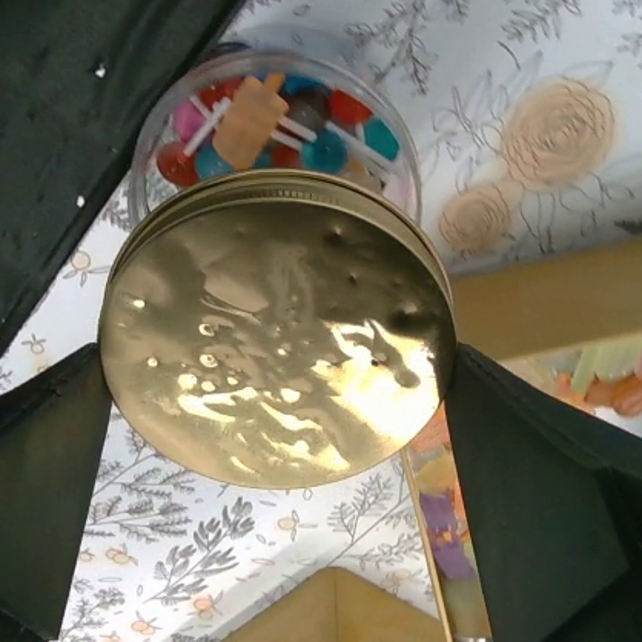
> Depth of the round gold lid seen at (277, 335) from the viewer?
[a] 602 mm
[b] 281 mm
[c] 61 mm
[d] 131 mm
d
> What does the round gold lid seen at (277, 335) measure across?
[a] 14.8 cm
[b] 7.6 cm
b
